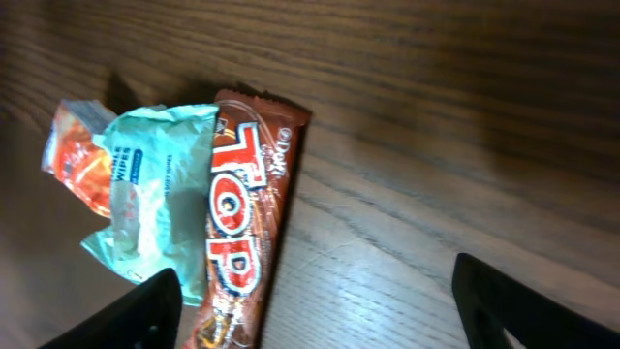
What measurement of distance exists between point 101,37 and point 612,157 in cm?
29.6

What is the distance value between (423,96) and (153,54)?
17.1 centimetres

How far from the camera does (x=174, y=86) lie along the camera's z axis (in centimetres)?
19.9

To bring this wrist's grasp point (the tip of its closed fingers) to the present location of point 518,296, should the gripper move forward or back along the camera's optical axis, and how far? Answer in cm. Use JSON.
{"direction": "back", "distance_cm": 2.8}

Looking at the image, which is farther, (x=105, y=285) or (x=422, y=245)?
(x=105, y=285)

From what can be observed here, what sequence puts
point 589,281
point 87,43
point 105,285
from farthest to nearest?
point 105,285, point 87,43, point 589,281

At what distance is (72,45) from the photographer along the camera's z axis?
24.1 cm

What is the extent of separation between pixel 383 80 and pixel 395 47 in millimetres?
15

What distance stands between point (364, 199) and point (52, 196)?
0.286m

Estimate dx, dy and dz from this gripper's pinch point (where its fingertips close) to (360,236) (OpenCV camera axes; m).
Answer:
(0.027, -0.004, 0.061)

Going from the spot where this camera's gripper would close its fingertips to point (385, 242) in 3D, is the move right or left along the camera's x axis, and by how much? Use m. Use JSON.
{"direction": "right", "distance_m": 0.038}

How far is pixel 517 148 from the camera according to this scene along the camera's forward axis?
123 millimetres

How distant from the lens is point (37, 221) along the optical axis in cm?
29.7

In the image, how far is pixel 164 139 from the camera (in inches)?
6.25

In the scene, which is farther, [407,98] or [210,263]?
[210,263]

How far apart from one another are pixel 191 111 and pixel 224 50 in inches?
1.71

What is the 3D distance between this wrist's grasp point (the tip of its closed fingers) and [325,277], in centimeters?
7.6

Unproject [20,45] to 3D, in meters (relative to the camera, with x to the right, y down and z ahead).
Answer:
(-0.249, -0.112, 0.272)

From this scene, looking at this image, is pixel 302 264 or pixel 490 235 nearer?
pixel 490 235

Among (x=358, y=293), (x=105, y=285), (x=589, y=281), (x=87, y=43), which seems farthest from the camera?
(x=105, y=285)

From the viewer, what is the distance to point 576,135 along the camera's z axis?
0.375ft

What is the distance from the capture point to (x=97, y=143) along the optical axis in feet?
0.586

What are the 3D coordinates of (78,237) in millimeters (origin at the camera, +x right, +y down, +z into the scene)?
(-197, 55, 268)

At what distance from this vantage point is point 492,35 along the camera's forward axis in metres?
0.122

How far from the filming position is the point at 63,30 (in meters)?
0.243

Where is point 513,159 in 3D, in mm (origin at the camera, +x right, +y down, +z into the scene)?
(82, -5, 124)

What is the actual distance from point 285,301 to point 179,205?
0.081 meters
